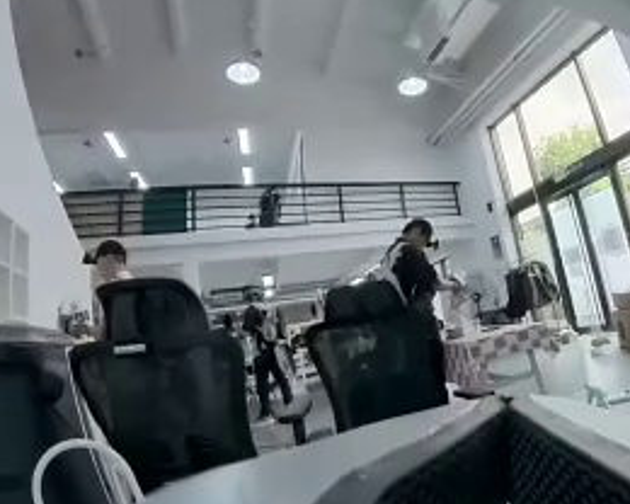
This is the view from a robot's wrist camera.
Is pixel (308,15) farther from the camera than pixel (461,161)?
no

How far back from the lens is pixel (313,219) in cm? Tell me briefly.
The depth of pixel (313,219) is 737 cm.

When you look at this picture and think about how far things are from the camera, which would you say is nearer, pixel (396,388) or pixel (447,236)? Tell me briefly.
Depth-wise, of pixel (396,388) and pixel (447,236), the nearer is pixel (396,388).

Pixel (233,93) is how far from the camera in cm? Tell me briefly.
The range from the camera to pixel (233,93) is 755 cm.

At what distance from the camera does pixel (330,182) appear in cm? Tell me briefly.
The distance between the lens and pixel (330,182) is 742 cm.

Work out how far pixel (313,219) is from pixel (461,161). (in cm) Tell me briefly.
Pixel (461,161) lies at a distance from pixel (313,219) of about 326 cm.

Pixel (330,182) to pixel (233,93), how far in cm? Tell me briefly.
Between pixel (330,182) and pixel (233,93), the distance is 270 cm.

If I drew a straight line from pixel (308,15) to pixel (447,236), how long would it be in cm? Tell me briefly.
In the real scene, pixel (308,15) and pixel (447,236) are separated by 484 cm, point to point.

